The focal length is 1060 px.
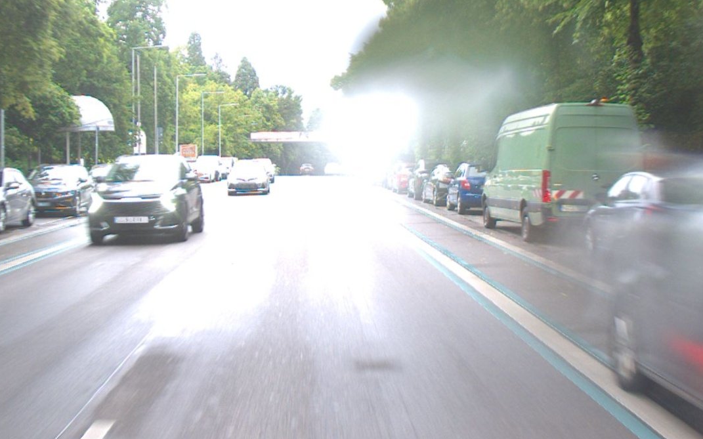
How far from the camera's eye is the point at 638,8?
25.0 metres

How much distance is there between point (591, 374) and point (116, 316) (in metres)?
4.95

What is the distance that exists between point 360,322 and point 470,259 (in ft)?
23.5

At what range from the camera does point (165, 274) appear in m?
14.4

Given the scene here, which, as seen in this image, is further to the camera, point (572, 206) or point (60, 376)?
point (572, 206)

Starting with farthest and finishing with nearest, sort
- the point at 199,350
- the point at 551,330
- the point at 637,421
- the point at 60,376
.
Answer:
the point at 551,330 → the point at 199,350 → the point at 60,376 → the point at 637,421

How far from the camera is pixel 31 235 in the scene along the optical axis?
23650 mm

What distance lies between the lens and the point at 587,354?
8831mm

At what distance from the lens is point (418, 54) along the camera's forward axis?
4801 cm

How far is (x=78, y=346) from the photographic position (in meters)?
8.89

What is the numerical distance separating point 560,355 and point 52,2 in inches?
768

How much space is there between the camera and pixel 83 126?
50395 mm

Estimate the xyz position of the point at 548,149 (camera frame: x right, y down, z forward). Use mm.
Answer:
(3680, -1242, 19874)

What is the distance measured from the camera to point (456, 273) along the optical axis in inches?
585

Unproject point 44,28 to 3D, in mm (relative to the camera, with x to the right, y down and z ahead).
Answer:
(-7748, -4590, 26380)

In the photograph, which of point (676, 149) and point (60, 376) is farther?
point (676, 149)

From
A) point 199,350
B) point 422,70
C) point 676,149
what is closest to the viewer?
point 199,350

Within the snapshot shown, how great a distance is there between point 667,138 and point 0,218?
25303 mm

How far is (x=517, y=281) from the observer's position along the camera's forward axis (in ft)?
45.9

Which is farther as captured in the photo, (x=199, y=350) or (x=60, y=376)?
(x=199, y=350)

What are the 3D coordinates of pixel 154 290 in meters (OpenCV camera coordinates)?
(-2.34, 0.80, 12.60)

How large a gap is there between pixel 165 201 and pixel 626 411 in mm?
14513

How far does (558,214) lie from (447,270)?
523 cm
